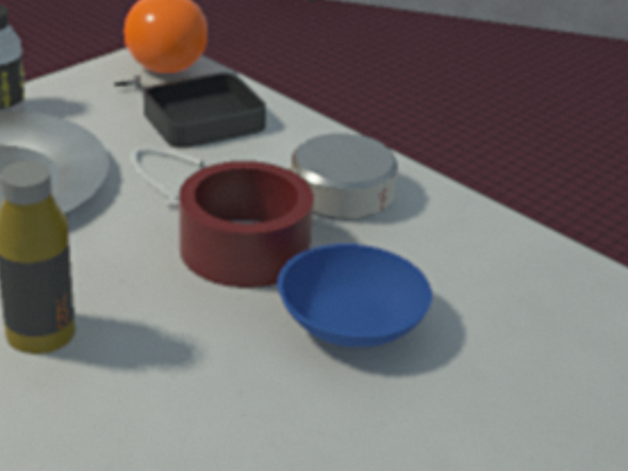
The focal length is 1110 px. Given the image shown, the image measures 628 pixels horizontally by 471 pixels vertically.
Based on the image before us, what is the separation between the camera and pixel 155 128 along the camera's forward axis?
0.970 meters

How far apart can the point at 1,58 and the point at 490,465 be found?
540mm

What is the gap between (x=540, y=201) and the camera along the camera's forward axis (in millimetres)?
2467

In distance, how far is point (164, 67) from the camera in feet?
3.405

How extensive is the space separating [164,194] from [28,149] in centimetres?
13.7

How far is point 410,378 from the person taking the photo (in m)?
0.722

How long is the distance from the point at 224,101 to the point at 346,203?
21.8cm

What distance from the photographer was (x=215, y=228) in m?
0.765

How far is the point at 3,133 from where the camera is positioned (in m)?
0.936

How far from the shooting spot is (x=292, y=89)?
9.357 ft

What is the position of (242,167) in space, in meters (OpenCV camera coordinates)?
(-0.054, -0.052, 0.834)

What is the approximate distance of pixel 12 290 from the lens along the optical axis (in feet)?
2.265

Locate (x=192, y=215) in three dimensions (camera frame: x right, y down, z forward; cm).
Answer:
(-8.6, -1.4, 77.7)

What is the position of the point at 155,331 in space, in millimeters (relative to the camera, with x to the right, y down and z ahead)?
(-107, 64, 745)

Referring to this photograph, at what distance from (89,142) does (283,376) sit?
12.38 inches

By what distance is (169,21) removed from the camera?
3.336 feet
